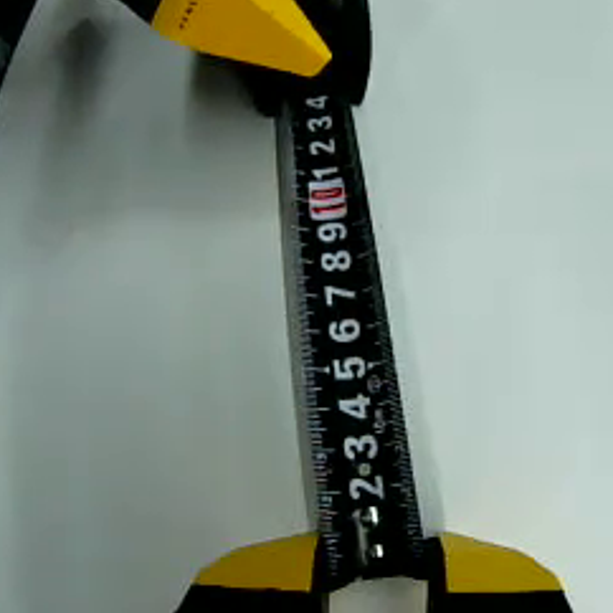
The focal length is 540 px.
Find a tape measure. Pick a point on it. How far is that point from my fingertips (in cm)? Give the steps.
Where the fingertips would meet: pixel (397, 514), depth ≈ 12.5 cm
Tape measure: pixel (368, 523), depth ≈ 10.7 cm
Forward = object depth - fingertip depth = 10.7 - 12.5 = -1.8 cm
Right of the fingertips ≈ -0.7 cm
Down from the fingertips ≈ -0.7 cm
Straight-line distance = sqrt(forward^2 + right^2 + down^2) = sqrt((-1.8)^2 + (-0.7)^2 + (-0.7)^2) = 2.1 cm
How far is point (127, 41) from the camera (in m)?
0.205
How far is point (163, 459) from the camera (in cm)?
13.6
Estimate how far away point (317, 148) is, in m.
0.149
